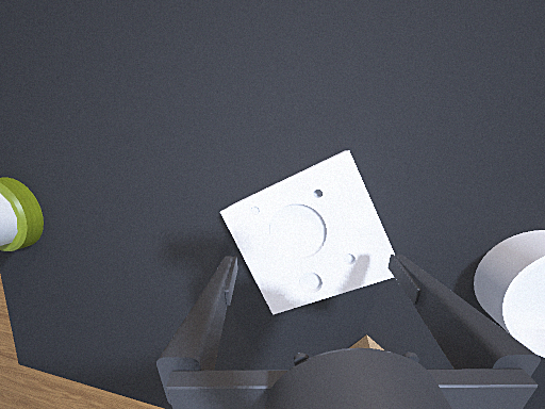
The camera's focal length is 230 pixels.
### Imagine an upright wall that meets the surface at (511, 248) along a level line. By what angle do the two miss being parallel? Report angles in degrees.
~0 degrees

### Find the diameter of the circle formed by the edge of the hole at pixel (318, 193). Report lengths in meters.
~0.007 m

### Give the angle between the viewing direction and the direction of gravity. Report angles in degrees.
~17 degrees

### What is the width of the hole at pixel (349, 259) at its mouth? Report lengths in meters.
~0.010 m

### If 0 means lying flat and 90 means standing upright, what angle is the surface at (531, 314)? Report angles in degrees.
~0 degrees

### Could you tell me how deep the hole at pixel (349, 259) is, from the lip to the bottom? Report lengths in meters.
~0.004 m

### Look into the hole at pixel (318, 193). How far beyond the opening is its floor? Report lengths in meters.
~0.009 m

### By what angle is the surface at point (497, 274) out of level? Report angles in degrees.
~90 degrees

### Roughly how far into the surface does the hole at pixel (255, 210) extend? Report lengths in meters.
~0.004 m

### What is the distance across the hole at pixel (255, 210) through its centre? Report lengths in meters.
~0.008 m

